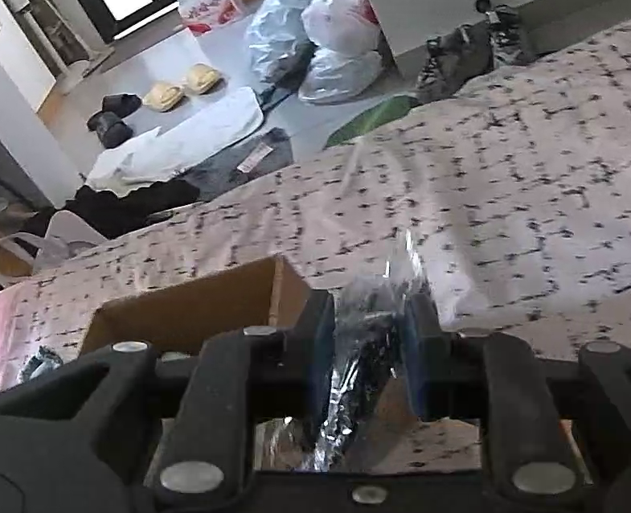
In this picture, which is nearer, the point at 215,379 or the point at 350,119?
the point at 215,379

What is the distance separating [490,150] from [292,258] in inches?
7.38

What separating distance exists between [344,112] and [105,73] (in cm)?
180.7

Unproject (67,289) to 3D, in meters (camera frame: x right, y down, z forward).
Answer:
(-0.280, 0.044, 0.639)

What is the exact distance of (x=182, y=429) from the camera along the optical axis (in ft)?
0.231

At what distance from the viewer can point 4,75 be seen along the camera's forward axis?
1.683 m

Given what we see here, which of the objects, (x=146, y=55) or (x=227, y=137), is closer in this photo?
(x=227, y=137)

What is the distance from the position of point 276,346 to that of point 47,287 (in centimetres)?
63.6

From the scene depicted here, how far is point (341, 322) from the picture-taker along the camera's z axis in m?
0.134

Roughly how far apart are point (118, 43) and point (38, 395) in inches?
131.40

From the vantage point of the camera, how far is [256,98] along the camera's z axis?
1.743 m

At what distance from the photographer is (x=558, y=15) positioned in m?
1.336

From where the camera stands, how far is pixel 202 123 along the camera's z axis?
1.833 metres

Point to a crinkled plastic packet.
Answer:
(366,359)

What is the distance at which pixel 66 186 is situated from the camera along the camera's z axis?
6.055 feet

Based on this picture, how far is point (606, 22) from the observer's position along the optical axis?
4.140ft

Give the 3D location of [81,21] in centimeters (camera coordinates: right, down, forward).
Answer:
(-133.3, -125.4, 297.9)

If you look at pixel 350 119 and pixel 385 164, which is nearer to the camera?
pixel 385 164
